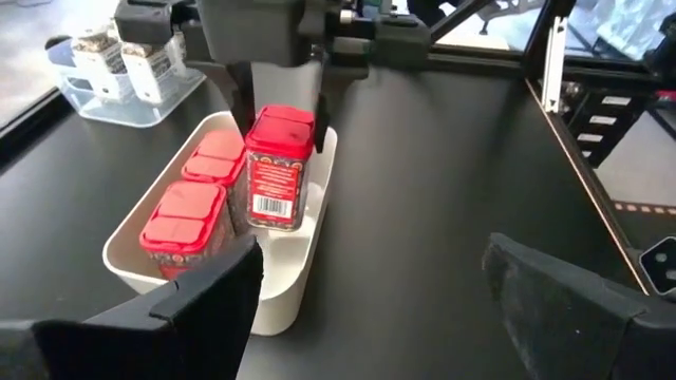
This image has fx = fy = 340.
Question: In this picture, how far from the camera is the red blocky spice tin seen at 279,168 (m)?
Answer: 0.250 m

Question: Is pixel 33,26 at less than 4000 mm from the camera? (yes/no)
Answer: Yes

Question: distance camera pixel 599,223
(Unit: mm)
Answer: 385 mm

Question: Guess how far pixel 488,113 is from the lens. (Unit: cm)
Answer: 53.6 cm

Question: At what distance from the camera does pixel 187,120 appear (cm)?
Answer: 48.3 cm

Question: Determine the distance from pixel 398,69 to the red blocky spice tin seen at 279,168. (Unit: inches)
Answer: 17.9 in

